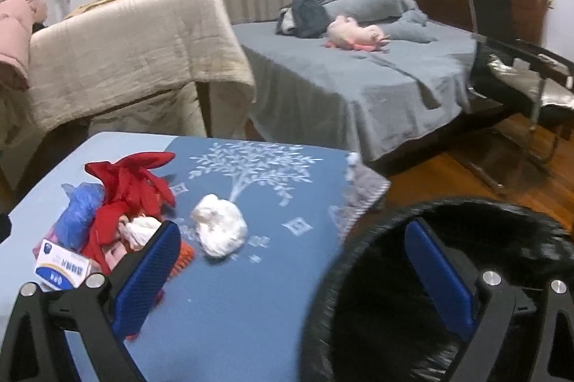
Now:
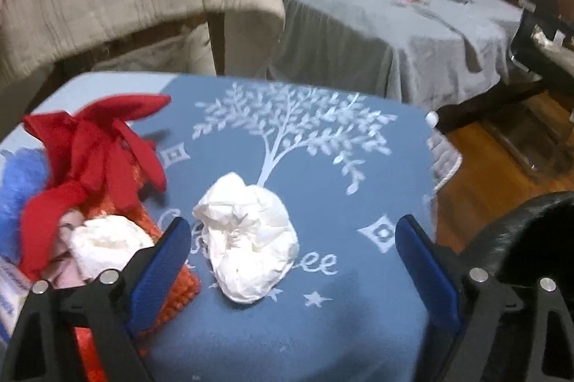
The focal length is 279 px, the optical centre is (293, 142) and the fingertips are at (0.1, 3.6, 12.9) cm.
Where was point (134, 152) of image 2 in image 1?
[156, 186]
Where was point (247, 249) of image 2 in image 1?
[219, 231]
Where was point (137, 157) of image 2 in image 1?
[158, 189]
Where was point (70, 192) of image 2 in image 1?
[121, 206]
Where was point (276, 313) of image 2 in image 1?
[234, 265]
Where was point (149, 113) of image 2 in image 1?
[162, 164]
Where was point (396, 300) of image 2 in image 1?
[301, 260]
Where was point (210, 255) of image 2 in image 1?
[200, 238]
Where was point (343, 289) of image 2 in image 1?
[271, 254]
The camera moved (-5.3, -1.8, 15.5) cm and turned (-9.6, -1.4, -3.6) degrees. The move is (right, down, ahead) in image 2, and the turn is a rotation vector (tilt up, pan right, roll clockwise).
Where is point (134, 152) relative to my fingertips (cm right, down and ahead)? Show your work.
In image 1: (156, 186)
Lens distortion: too large to triangulate
Estimated depth ≈ 18.6 cm
Right of the camera ≈ -12.0 cm
Down from the camera ≈ 0.8 cm
Offset = (right, down, depth) - fingertips = (-12.0, 0.8, 18.6) - (0.1, 3.6, 12.9) = (-12.1, -2.8, 5.7) cm
Between the fingers? no
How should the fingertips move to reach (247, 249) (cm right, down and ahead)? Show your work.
In image 1: (219, 231)
Lens distortion: small
With the camera's turn undone = (219, 231) rotated by (9.6, 1.4, 3.6) degrees = (225, 177)
Shift in y = 177 - 249 = -72 px
Pixels from centre = 177 - 142 = 35 px
Depth = (focal length * move down - pixels from centre * move ahead) / shift = (279 * (-1.8) - 35 * 15.5) / (-72) = (-502.2 - 542.5) / (-72) = -1044.7 / (-72) = 14.5 cm
Right of the camera ≈ -2.5 cm
Down from the camera ≈ 5.9 cm
Offset = (right, down, depth) - fingertips = (-2.5, 5.9, 14.5) - (0.1, 3.6, 12.9) = (-2.6, 2.3, 1.6) cm
Between the fingers? no
